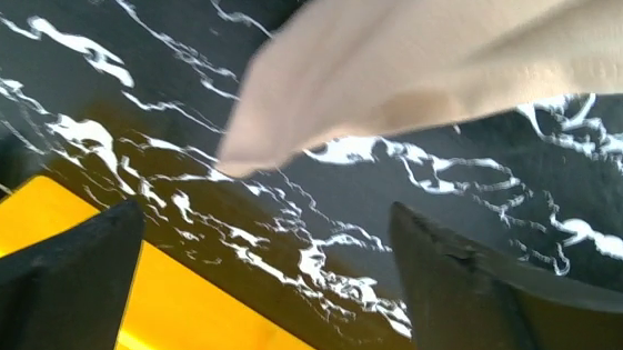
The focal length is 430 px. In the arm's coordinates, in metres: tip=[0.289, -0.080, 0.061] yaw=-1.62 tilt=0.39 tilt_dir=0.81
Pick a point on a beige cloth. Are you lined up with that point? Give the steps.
Beige cloth: at (486, 11)
Spot straight below the gripper: (299, 143)
Error right in the image ≈ 0.057 m
Error up in the image ≈ 0.063 m
Image right, in the arm's axes = (cos(yaw), sin(yaw)) = (cos(-1.62), sin(-1.62)) = (-0.049, -0.999)
Image up, in the arm's axes = (-sin(yaw), cos(yaw)) = (0.999, -0.049)
Move = error right * image right + error up * image up = 0.057 * (-0.049, -0.999) + 0.063 * (0.999, -0.049) = (0.060, -0.060) m
New position = tip + move = (0.289, -0.080) + (0.060, -0.060) = (0.349, -0.140) m
Length of the move = sqrt(0.060^2 + (-0.060)^2) = 0.085 m
Lined up (within 0.02 m)? 0.085 >= 0.02, so no
